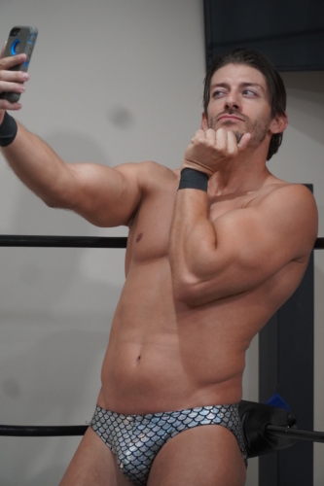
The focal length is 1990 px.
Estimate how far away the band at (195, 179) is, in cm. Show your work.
Opposite edges: (180, 177), (208, 182)
True size ~ 5.8 cm
Apparent size = sqrt((208 - 180)**2 + (182 - 177)**2) = 28 px
Depth = focal length * true size / apparent size = 1990 * 5.8 / 28 = 412.2 cm
